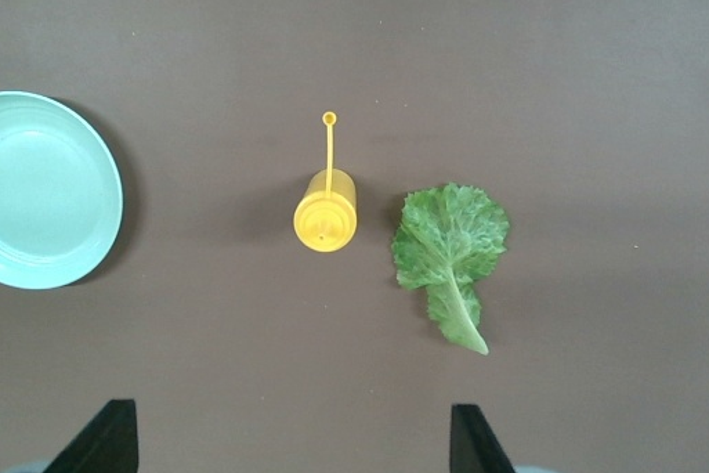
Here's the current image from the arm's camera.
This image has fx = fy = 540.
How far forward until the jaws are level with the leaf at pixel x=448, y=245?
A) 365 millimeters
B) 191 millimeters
A)
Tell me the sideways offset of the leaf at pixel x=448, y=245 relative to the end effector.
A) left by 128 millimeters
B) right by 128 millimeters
B)
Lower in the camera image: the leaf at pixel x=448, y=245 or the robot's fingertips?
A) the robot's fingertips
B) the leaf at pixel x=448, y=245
A)
